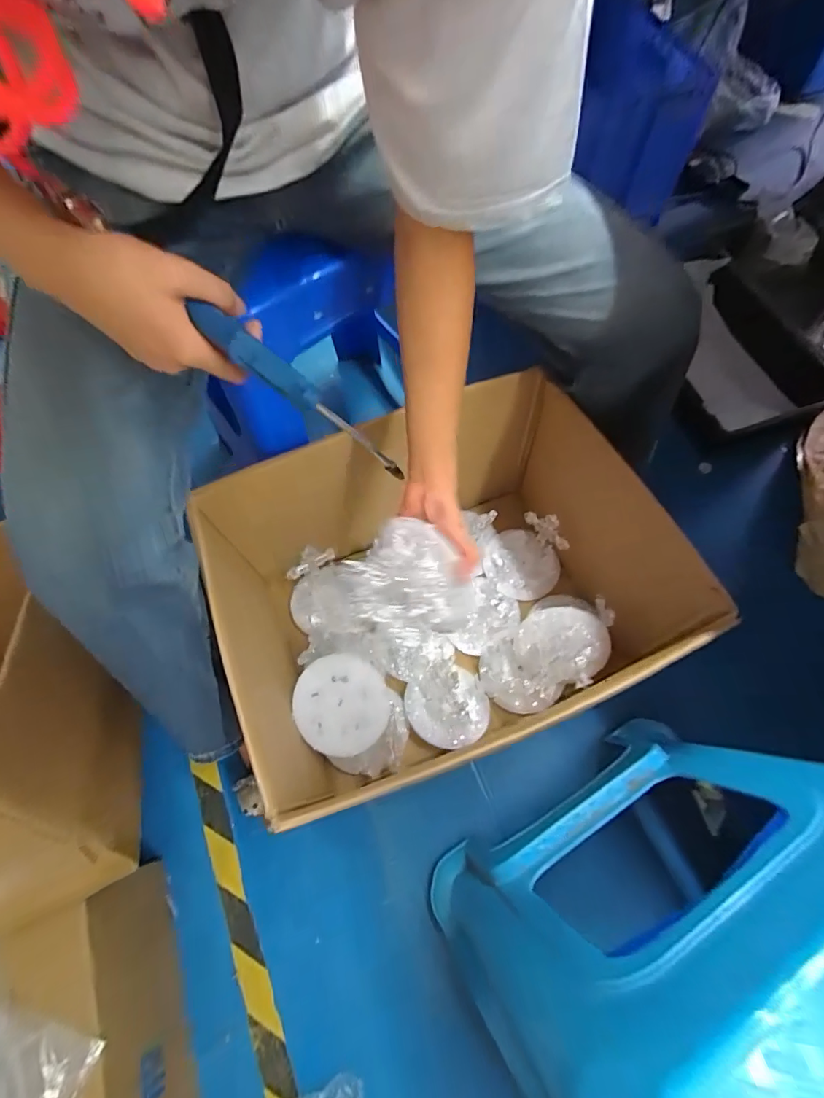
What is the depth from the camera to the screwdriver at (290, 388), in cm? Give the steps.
Opposite edges: (190, 300), (401, 480)
True size across the line of sight ~ 19.3 cm
Apparent size = sqrt((401 - 190)**2 + (480 - 300)**2) = 277 px
Focal length ~ 480 px
Distance = focal length * true size / apparent size = 480 * 19.3 / 277 = 33.4 cm
